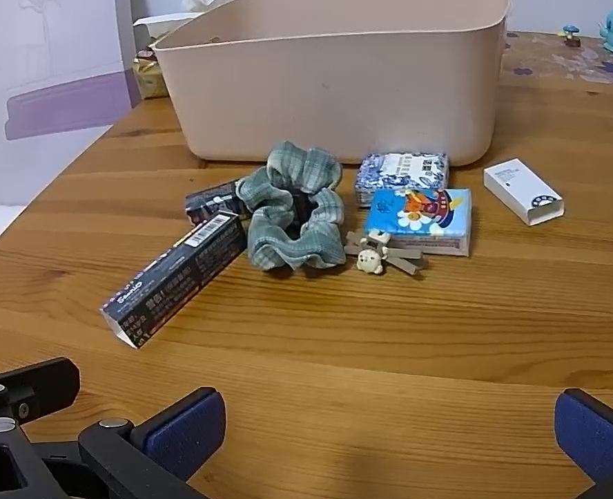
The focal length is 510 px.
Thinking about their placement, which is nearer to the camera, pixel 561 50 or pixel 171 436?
pixel 171 436

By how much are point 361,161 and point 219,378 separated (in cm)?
21.5

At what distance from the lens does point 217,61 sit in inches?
15.06

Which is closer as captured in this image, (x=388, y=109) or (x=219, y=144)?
(x=388, y=109)

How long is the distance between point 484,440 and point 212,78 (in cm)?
33.0

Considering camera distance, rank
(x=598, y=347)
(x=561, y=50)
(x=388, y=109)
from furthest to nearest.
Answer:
1. (x=561, y=50)
2. (x=388, y=109)
3. (x=598, y=347)

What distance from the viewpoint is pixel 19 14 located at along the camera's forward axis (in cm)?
82.1

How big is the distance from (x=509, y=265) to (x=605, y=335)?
78 millimetres

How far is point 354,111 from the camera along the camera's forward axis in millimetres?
376

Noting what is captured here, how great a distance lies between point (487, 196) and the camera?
0.363 metres

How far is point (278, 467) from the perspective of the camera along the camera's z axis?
23.0 cm

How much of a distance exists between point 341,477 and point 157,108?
0.550 metres

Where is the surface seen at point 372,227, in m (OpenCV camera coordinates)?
(0.042, -0.014, 0.325)

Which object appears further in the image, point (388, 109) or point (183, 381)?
point (388, 109)

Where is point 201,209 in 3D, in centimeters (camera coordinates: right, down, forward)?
(-7.9, -3.0, 37.8)

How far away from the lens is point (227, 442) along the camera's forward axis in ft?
0.806

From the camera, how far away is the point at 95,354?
0.313 metres

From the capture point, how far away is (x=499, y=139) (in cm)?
42.5

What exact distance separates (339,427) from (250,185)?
165 millimetres

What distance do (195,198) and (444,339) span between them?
0.217m

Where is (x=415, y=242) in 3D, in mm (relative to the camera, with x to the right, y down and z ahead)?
(68, -4, 317)

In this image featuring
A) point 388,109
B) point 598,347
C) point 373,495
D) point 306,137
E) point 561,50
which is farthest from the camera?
point 561,50

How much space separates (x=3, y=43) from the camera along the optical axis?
863mm
